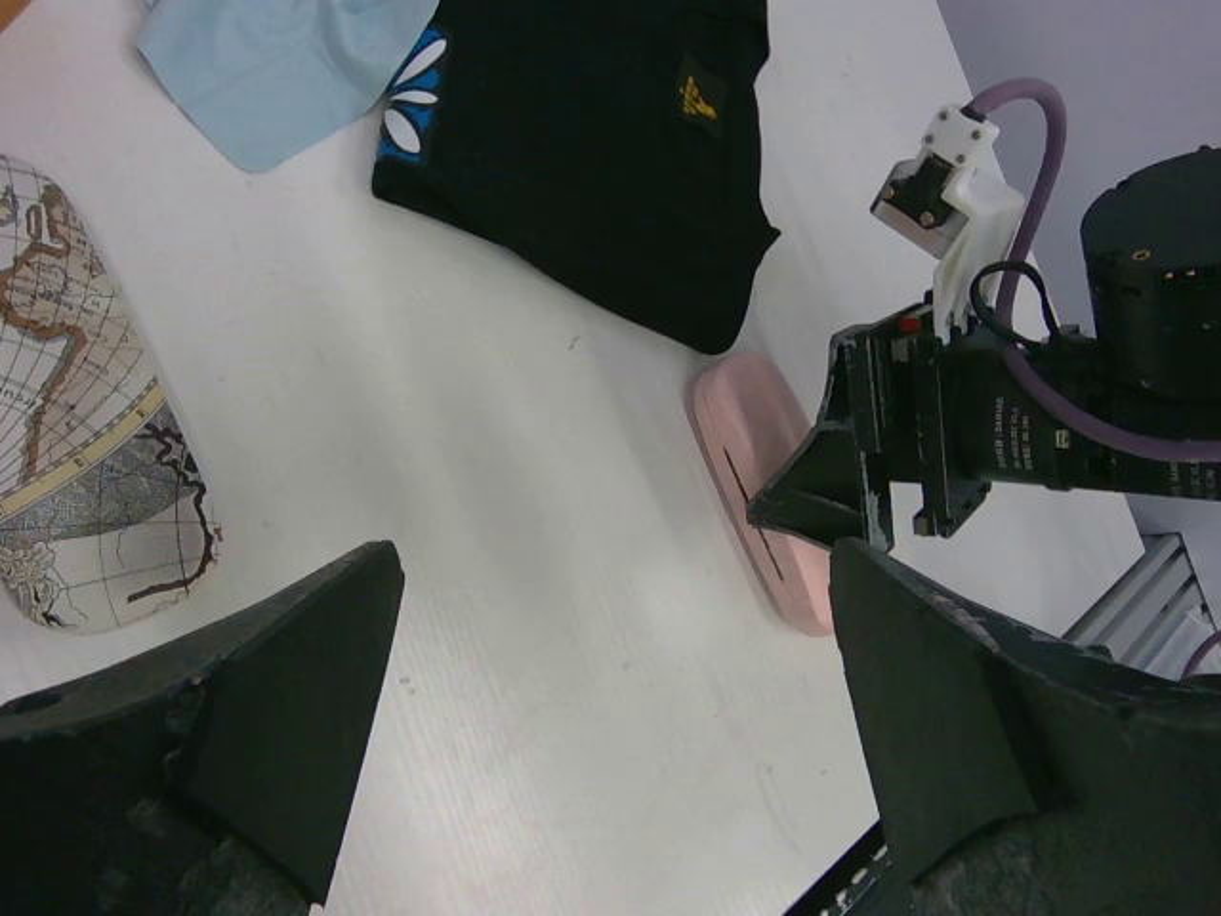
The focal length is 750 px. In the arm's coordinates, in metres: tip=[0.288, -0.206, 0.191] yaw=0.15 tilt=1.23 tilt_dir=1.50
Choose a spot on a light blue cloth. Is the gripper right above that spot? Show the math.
Light blue cloth: pixel (269, 75)
Spot straight below the gripper: (379, 615)
Gap right in the image ≈ -0.068 m
Gap up in the image ≈ 0.222 m
Image right, in the arm's axes = (cos(yaw), sin(yaw)) = (cos(0.15), sin(0.15)) = (0.989, 0.149)
Image up, in the arm's axes = (-sin(yaw), cos(yaw)) = (-0.149, 0.989)
Move = gap right × image right + gap up × image up = -0.068 × (0.989, 0.149) + 0.222 × (-0.149, 0.989) = (-0.100, 0.209) m
Target = tip + move = (0.288, -0.206) + (-0.100, 0.209) = (0.188, 0.003) m
Distance to move = √((-0.100)² + 0.209²) = 0.232 m
Lined up (within 0.02 m)? 0.232 ≥ 0.02, so no
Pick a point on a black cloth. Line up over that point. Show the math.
Black cloth: pixel (586, 128)
Spot straight below the gripper: (379, 615)
Gap right in the image ≈ 0.076 m
Gap up in the image ≈ 0.243 m
Image right, in the arm's axes = (cos(yaw), sin(yaw)) = (cos(0.15), sin(0.15)) = (0.989, 0.149)
Image up, in the arm's axes = (-sin(yaw), cos(yaw)) = (-0.149, 0.989)
Move = gap right × image right + gap up × image up = 0.076 × (0.989, 0.149) + 0.243 × (-0.149, 0.989) = (0.039, 0.252) m
Target = tip + move = (0.288, -0.206) + (0.039, 0.252) = (0.327, 0.046) m
Distance to move = √(0.039² + 0.252²) = 0.255 m
Lined up to begin with (within 0.02 m)? 0.255 ≥ 0.02, so no
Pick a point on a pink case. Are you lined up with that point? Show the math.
Pink case: pixel (752, 424)
Spot straight below the gripper: (379, 615)
Gap right in the image ≈ 0.173 m
Gap up in the image ≈ 0.099 m
Image right, in the arm's axes = (cos(yaw), sin(yaw)) = (cos(0.15), sin(0.15)) = (0.989, 0.149)
Image up, in the arm's axes = (-sin(yaw), cos(yaw)) = (-0.149, 0.989)
Move = gap right × image right + gap up × image up = 0.173 × (0.989, 0.149) + 0.099 × (-0.149, 0.989) = (0.156, 0.124) m
Target = tip + move = (0.288, -0.206) + (0.156, 0.124) = (0.444, -0.082) m
Distance to move = √(0.156² + 0.124²) = 0.199 m
Lined up (within 0.02 m)? 0.199 ≥ 0.02, so no
